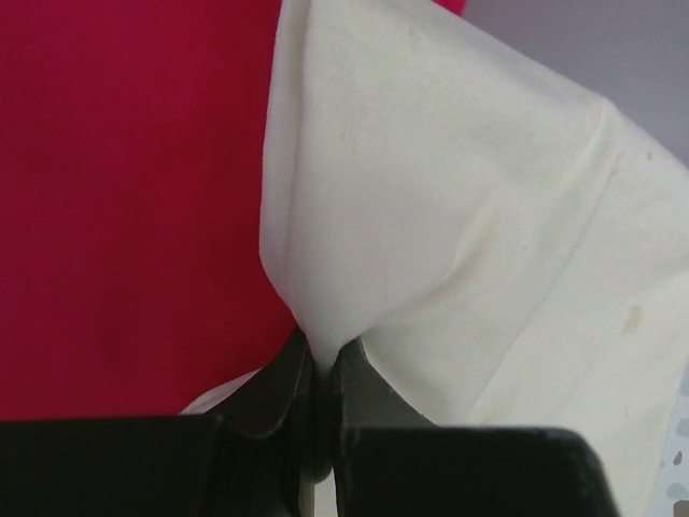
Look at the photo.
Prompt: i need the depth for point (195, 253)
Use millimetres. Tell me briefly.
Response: Point (195, 253) sits 163 millimetres from the camera.

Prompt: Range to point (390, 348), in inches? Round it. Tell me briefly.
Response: Point (390, 348) sits 7 inches from the camera.

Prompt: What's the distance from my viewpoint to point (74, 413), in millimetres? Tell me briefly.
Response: Point (74, 413) lies at roughly 159 millimetres from the camera.

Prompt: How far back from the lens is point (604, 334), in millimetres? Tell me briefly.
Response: From where the picture was taken, point (604, 334) is about 217 millimetres away.

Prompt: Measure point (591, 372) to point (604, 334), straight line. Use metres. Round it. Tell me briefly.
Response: distance from point (591, 372) to point (604, 334) is roughly 0.02 metres

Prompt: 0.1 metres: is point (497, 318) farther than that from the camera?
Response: Yes

